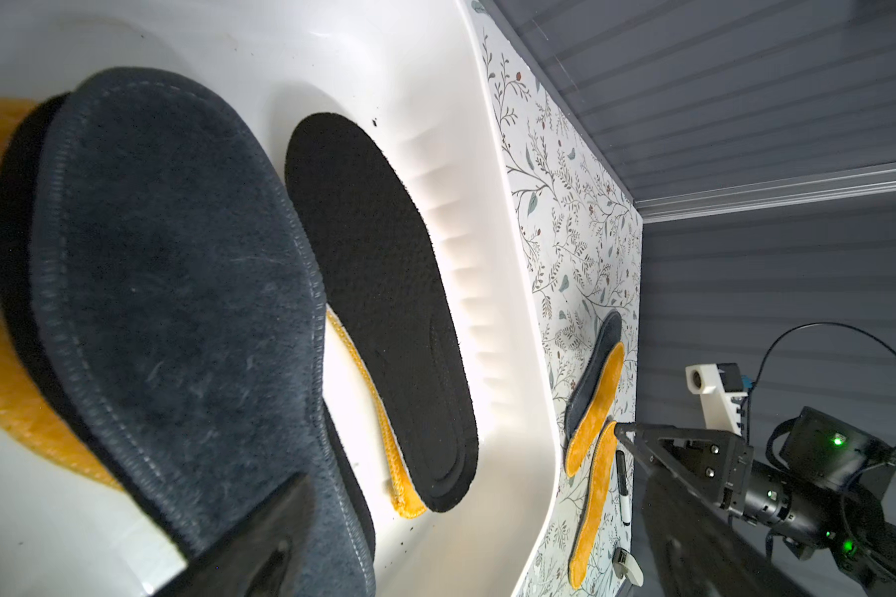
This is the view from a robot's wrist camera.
gripper approach distance the black insole at pixel (x=363, y=225): 121 millimeters.
sideways and up-down TCP shift to the black insole at pixel (x=363, y=225): Left 63 millimeters / up 38 millimeters.
